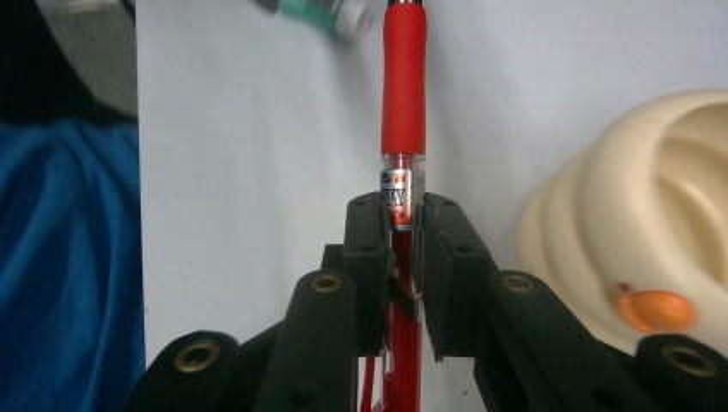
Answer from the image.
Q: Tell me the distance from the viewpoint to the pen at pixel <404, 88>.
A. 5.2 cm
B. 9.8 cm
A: B
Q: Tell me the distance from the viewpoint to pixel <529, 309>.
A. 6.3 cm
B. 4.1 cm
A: A
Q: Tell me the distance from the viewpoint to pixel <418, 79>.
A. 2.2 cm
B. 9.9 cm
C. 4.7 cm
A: B
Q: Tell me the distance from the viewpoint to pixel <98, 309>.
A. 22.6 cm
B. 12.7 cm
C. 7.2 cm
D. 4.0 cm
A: A
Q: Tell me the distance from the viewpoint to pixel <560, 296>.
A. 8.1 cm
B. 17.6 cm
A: B
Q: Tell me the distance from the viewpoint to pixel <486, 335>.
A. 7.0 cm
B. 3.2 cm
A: A
